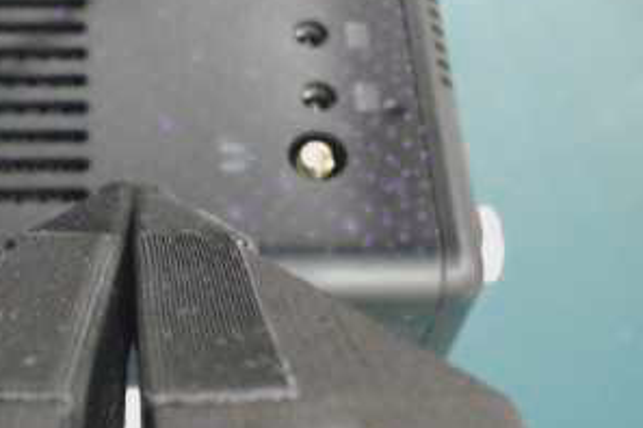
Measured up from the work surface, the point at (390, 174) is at 197 millimetres.
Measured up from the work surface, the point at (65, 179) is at 196 millimetres.
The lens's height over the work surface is 408 millimetres.
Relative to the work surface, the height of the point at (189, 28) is 198 millimetres.
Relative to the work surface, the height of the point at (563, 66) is 0 millimetres.
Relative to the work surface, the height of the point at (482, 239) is 192 millimetres.
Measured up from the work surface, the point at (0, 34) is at 196 millimetres.
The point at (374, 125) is 197 millimetres above the work surface.
